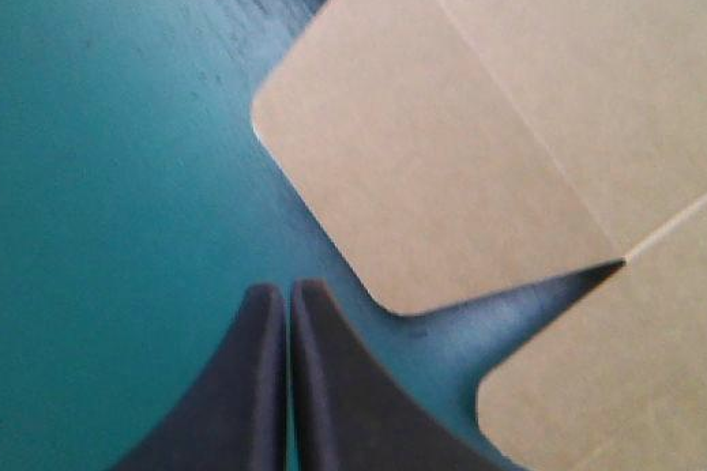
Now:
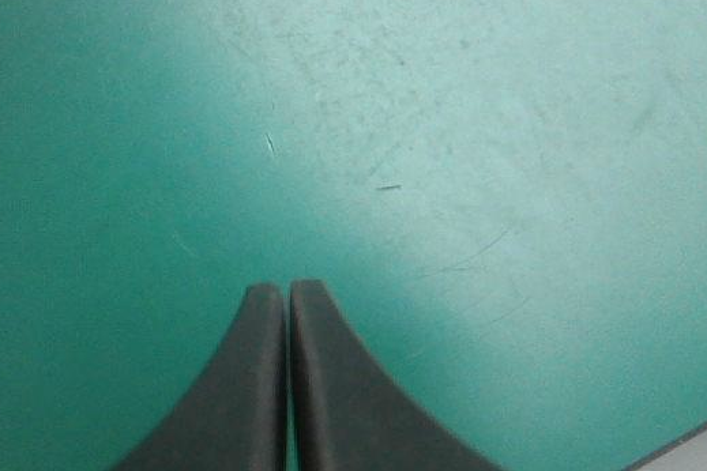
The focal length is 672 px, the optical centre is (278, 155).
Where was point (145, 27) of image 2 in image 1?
[217, 209]
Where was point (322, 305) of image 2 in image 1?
on the gripper
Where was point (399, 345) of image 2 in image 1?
hidden
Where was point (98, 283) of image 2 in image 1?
hidden
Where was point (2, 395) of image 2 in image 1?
out of view
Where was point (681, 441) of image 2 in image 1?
out of view
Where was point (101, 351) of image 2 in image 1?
out of view
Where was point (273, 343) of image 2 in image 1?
on the gripper
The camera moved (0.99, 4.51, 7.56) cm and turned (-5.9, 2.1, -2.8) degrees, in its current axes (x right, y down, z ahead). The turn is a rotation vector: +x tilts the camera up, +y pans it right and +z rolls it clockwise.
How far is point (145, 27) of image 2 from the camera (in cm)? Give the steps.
In image 1: (217, 209)
Lens distortion: small
Corrected for the turn = (217, 209) rotated by (5.9, -2.1, 2.8) degrees = (191, 136)
Disparity in y = 136 - 27 = 109 px
Pixels from centre = 136 - 155 = -19 px
Depth = (focal length * move down - pixels from centre * move ahead) / disparity = (672 * 4.51 - (-19) * 7.56) / 109 = (3030.72 - (-143.64)) / 109 = 3174.36 / 109 = 29.1 cm
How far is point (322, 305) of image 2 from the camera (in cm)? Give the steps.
In image 1: it moves with the camera, so can't triangulate
Depth by eye ~ 10.5 cm
